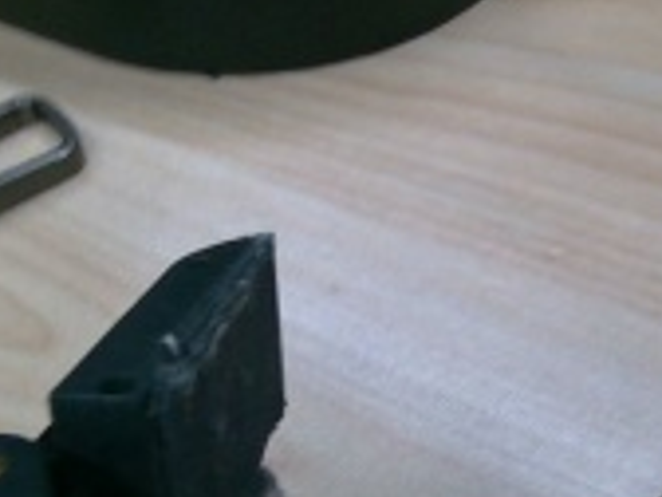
distance the surface at (557,495) and the surface at (234,222)
In centimetres, please.
7.9 centimeters

Which one is less deep in the scene, the surface at (557,495) or the surface at (265,195)?
The surface at (557,495)

Say how much deeper the surface at (234,222) sits than the surface at (364,392). In centimetres, please.
2.4 centimeters

What depth would a depth sensor at the camera report for the surface at (435,222)? In centimetres, please.
16.6 centimeters

